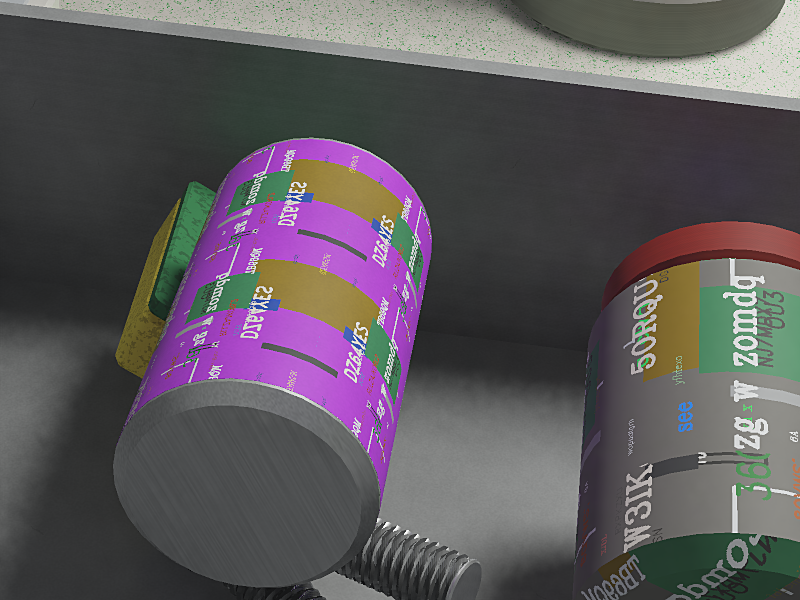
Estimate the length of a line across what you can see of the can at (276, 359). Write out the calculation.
Real span: about 6.4 cm
Edge pixels: (167, 316), (399, 408)
Span in the image = sqrt((399 - 167)^2 + (408 - 316)^2) = 250 px
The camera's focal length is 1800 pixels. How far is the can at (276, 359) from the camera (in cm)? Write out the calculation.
Depth = focal length * real span / span in the image = 1800 * 6.4 / 250 = 46.1 cm
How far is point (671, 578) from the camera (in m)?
0.442
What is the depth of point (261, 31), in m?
0.791
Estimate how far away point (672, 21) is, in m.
0.779
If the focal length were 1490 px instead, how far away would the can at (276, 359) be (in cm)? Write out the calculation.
Depth = focal length * real span / span in the image = 1490 * 6.4 / 250 = 38.1 cm
